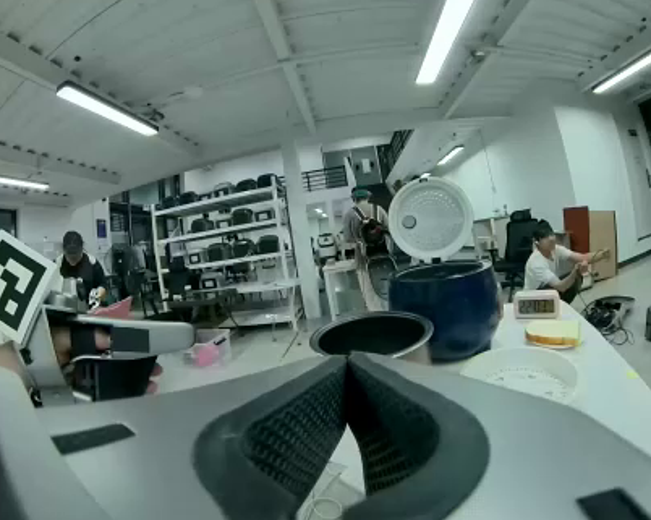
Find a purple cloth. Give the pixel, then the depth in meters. Purple cloth not found.
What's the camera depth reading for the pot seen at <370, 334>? Roughly 0.53 metres.
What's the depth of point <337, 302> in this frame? Roughly 3.36 metres.
